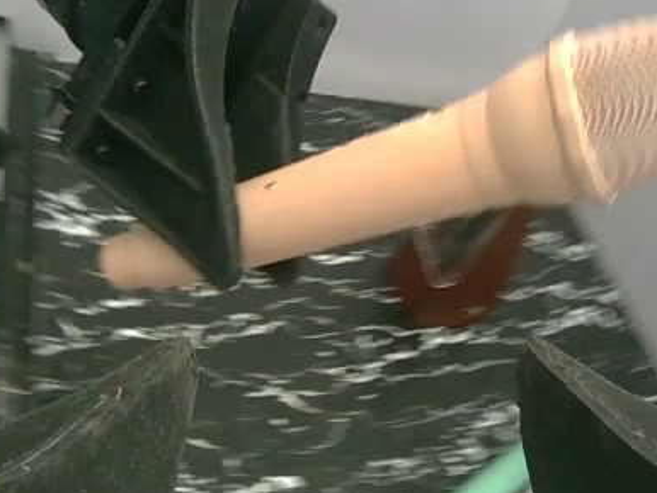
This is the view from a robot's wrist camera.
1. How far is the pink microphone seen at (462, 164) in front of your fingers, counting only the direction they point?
Something like 67 mm.
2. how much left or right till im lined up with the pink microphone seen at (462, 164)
About 31 mm to the right, I think.
